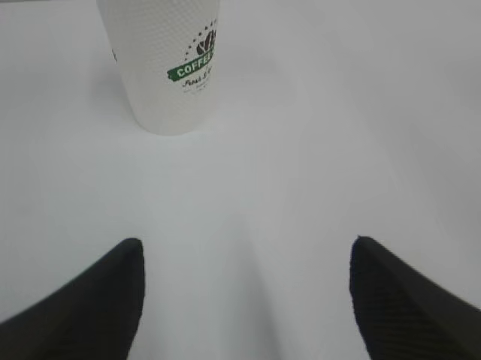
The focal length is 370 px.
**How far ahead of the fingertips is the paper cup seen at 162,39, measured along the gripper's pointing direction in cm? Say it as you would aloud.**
thirteen centimetres

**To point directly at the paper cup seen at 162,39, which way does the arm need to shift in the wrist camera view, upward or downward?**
up

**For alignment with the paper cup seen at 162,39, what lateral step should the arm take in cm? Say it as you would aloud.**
left: five centimetres

